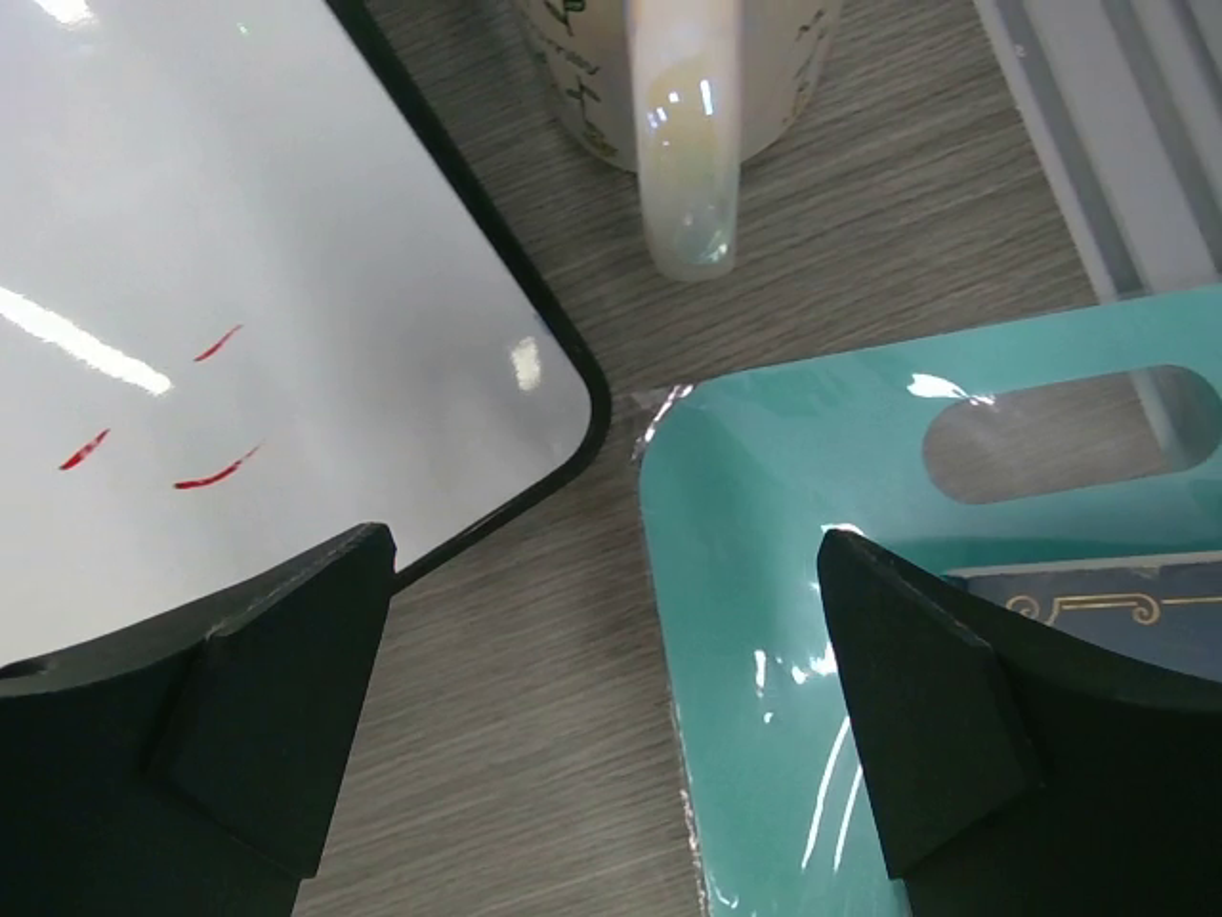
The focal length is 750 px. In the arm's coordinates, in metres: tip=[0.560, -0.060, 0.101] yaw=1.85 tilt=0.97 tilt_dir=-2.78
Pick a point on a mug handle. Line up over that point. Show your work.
Mug handle: pixel (684, 42)
Going straight down, the gripper lands at: (634, 541)
Offset right in the picture ~ 0.017 m
Offset up in the picture ~ 0.089 m
Picture right, in the arm's axes = (cos(yaw), sin(yaw)) = (cos(1.85), sin(1.85)) = (-0.276, 0.961)
Picture up, in the arm's axes = (-sin(yaw), cos(yaw)) = (-0.961, -0.276)
Move = offset right * picture right + offset up * picture up = 0.017 * (-0.276, 0.961) + 0.089 * (-0.961, -0.276) = (-0.090, -0.008) m
New position = tip + move = (0.560, -0.060) + (-0.090, -0.008) = (0.470, -0.068) m
Distance to move = sqrt((-0.090)**2 + (-0.008)**2) = 0.090 m
Lined up before moving (within 0.02 m)? 0.090 >= 0.02, so no
